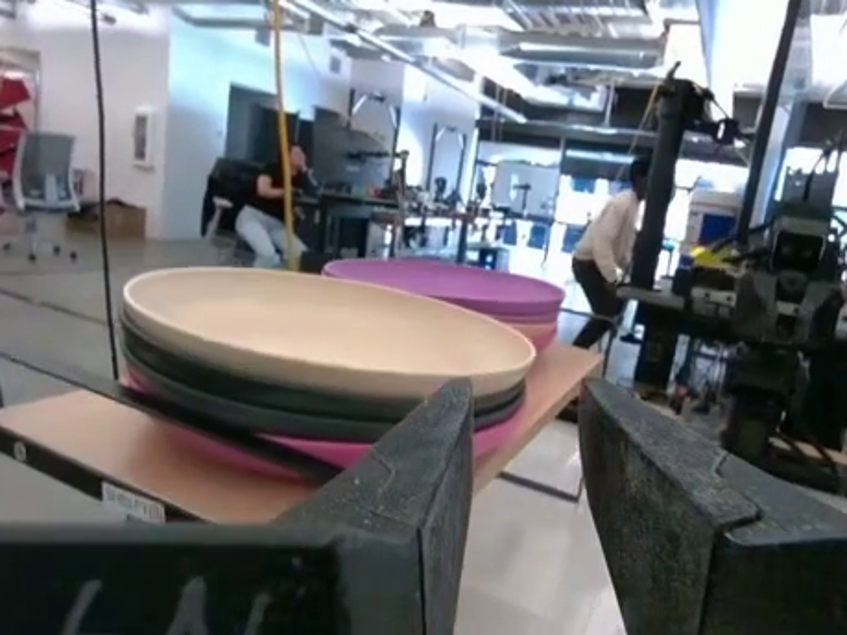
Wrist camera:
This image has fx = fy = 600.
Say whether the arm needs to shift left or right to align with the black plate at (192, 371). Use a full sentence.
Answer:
Relative to my fingers, the black plate at (192, 371) is on my left.
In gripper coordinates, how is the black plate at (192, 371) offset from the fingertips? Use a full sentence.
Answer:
The TCP reaches the black plate at (192, 371) after a tool-frame translation of 0.113 m to the left, 0.040 m down and 0.099 m forward.
